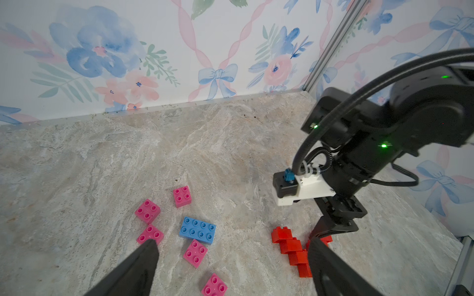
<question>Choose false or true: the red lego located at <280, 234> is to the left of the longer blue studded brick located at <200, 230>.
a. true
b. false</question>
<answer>b.</answer>
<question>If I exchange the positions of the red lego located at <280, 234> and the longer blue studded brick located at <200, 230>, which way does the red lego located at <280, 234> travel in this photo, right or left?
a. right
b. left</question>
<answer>b.</answer>
